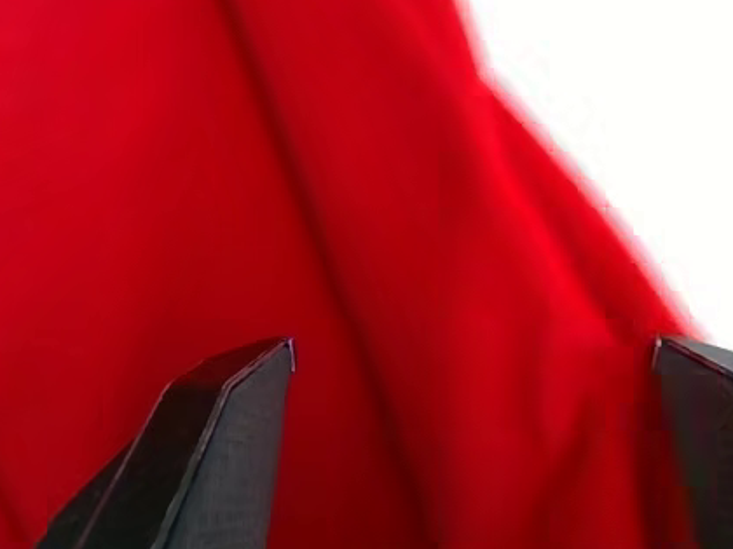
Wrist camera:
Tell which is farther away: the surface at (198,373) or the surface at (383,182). It would be the surface at (383,182).
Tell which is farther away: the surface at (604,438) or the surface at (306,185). It would be the surface at (306,185).
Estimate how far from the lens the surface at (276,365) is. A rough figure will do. Approximately 9 centimeters.
